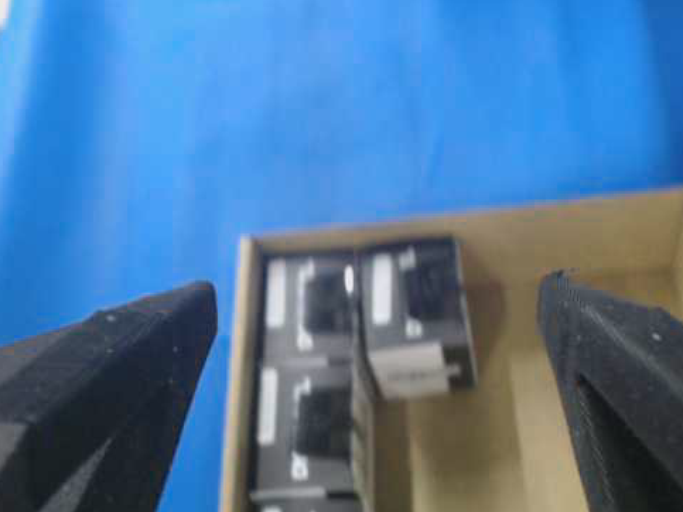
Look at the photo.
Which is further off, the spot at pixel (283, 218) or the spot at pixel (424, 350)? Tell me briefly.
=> I think the spot at pixel (283, 218).
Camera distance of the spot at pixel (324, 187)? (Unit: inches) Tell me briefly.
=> About 21.6 in from the camera.
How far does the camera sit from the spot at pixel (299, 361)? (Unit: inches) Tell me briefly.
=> The depth is 17.0 in.
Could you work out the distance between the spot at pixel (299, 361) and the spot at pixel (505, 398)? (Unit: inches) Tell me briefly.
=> Estimated: 4.2 in.
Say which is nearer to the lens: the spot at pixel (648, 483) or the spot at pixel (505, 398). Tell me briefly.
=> It looks like the spot at pixel (648, 483) is nearer.
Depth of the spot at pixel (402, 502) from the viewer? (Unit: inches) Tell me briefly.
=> Looks like 17.4 in.
